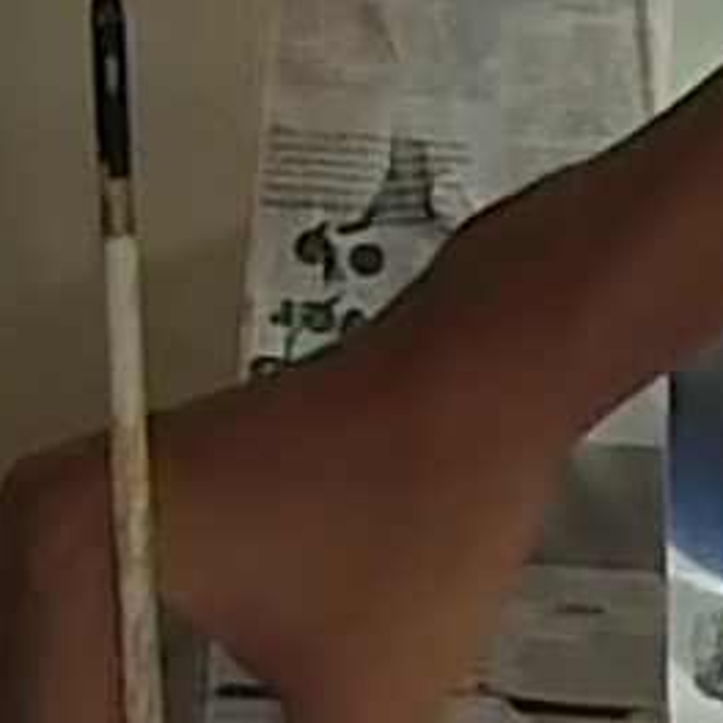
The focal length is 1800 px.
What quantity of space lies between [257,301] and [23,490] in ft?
0.800

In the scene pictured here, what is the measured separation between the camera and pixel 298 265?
54.9 cm

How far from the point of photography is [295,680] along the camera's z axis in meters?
0.300

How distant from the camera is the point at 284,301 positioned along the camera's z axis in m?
0.544

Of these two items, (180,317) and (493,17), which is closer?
(180,317)

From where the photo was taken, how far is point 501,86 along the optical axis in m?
0.570

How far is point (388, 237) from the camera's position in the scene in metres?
0.553

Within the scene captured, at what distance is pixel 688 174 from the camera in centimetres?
32.3

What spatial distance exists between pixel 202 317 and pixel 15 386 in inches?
1.68

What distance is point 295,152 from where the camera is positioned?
55.8 cm

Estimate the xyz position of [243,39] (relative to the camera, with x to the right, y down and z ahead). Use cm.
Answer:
(-2.7, -7.4, 41.2)

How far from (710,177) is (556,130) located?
0.815ft

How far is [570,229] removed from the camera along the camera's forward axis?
329 millimetres

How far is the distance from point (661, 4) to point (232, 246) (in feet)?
0.779

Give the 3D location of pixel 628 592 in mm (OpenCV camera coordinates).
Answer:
(75, 65, 508)

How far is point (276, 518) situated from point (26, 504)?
42 millimetres

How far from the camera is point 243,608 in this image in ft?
0.971

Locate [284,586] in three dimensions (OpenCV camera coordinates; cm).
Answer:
(-1.3, 3.7, 29.9)

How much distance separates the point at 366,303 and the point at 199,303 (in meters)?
0.158
